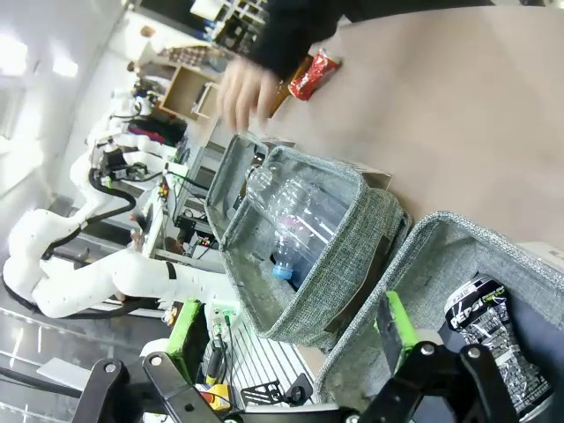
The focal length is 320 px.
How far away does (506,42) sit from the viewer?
29.0cm

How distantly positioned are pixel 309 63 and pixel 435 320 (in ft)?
2.050

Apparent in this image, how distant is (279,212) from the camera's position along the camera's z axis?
0.585m

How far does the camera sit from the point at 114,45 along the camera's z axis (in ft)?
12.743

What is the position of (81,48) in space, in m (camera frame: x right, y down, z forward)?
(-2.604, -2.213, 3.151)

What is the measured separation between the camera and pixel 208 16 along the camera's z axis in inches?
159.09

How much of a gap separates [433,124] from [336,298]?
0.255m

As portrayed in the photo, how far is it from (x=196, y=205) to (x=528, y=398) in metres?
2.415

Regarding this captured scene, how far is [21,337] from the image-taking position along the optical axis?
2202 millimetres

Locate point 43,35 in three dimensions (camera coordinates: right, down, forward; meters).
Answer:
(-2.585, -1.981, 2.343)

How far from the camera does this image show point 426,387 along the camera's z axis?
0.091 meters

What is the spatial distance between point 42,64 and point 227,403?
3833mm

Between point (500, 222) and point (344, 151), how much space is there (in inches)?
12.10

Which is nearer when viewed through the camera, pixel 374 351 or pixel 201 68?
pixel 374 351

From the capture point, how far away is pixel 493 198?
0.928 feet

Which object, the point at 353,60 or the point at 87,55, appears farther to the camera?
the point at 87,55

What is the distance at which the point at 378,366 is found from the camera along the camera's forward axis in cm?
32.0

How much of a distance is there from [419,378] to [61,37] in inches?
167.68

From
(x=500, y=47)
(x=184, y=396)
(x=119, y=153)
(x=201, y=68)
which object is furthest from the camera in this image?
(x=201, y=68)

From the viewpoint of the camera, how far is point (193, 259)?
2.429 metres

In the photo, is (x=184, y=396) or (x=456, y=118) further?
(x=456, y=118)

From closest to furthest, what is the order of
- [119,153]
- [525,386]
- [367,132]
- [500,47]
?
[525,386] < [500,47] < [367,132] < [119,153]

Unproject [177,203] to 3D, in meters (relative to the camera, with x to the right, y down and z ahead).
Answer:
(-0.760, -0.113, 2.242)
